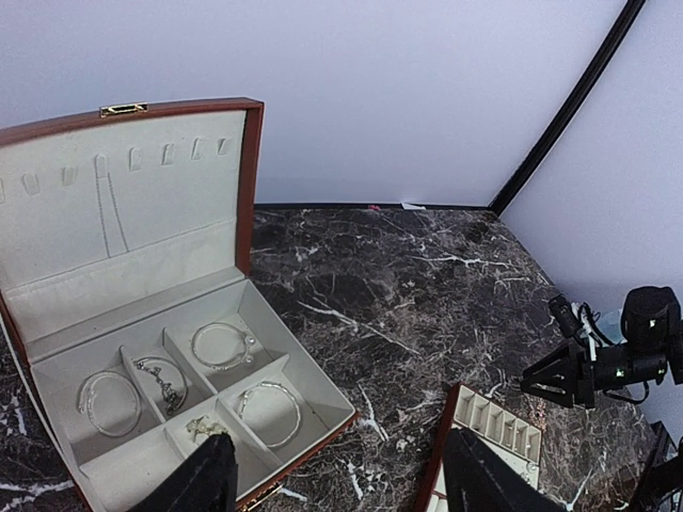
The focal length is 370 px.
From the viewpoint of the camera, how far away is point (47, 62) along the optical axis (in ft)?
0.870

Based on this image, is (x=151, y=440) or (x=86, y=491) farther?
(x=151, y=440)

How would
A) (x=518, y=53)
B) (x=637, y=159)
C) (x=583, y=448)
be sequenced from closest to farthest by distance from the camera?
(x=583, y=448) < (x=518, y=53) < (x=637, y=159)

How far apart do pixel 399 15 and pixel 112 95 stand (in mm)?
379

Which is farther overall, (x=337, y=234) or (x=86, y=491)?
(x=337, y=234)

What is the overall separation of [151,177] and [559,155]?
0.915 meters

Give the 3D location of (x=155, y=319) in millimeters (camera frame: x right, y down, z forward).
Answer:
(-155, 54, 291)

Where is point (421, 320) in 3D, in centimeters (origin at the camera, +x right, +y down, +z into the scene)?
(12.4, 8.8, 50.0)

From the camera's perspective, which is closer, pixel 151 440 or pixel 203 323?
pixel 151 440

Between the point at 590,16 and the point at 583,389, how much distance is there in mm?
744

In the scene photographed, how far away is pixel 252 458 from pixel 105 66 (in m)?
0.423

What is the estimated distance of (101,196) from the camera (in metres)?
0.223

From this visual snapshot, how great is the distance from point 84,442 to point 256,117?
1.017 feet

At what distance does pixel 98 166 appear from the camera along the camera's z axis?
0.210 metres

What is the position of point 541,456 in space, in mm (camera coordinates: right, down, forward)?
(290, 275, 399)

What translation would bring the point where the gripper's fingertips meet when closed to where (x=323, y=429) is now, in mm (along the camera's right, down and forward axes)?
(-11, 114, 240)

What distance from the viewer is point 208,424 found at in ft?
0.955

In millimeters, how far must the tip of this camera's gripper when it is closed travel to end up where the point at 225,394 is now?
228

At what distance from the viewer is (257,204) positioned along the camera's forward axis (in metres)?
0.542

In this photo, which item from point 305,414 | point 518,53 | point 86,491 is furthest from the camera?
point 518,53

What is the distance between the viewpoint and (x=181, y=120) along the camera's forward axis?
24.0 centimetres

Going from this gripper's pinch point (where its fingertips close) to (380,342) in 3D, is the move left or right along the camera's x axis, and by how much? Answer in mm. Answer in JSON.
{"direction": "right", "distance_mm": 57}

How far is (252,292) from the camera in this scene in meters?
0.353

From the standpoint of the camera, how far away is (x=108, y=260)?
25.1 centimetres

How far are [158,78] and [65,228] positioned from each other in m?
0.231

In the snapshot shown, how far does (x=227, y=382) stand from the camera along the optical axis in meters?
0.328

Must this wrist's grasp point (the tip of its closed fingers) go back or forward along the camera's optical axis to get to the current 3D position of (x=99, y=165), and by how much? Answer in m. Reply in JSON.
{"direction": "forward", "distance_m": 0.117}
